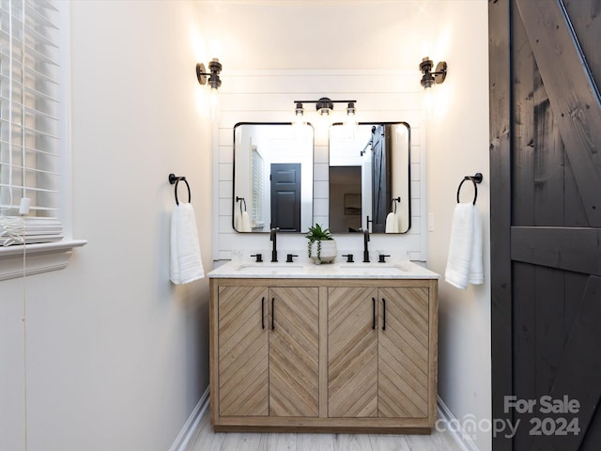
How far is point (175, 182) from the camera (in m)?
1.565
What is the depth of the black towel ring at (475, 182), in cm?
149.8
